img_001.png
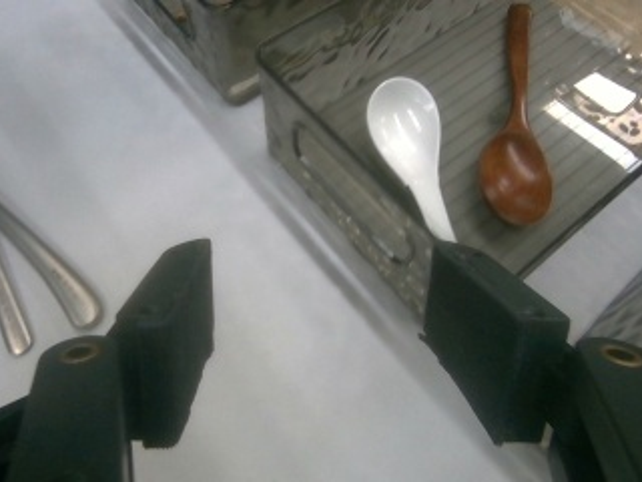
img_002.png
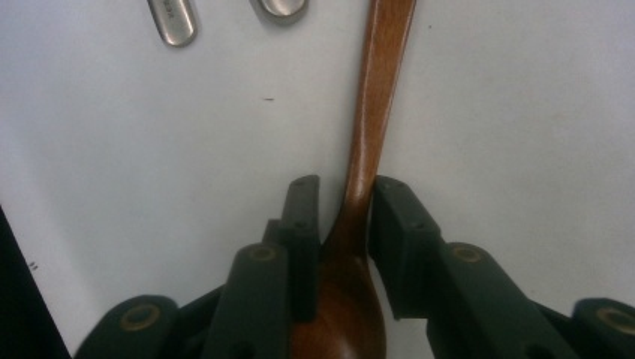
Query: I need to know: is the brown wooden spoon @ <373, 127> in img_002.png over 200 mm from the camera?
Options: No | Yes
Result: No
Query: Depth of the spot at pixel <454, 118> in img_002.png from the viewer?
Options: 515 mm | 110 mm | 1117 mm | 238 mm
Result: 110 mm
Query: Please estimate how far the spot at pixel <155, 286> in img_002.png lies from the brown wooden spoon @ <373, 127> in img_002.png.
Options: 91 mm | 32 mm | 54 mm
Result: 91 mm
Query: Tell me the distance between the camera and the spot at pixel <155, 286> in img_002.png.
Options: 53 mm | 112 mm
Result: 112 mm
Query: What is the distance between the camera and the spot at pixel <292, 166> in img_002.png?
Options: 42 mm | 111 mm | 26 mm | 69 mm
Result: 111 mm
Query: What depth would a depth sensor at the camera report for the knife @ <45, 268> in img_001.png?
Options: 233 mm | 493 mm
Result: 233 mm
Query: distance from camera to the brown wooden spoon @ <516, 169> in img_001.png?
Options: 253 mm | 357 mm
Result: 253 mm
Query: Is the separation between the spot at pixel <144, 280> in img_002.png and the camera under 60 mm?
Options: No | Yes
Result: No
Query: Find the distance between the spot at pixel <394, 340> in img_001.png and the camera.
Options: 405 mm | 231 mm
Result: 231 mm
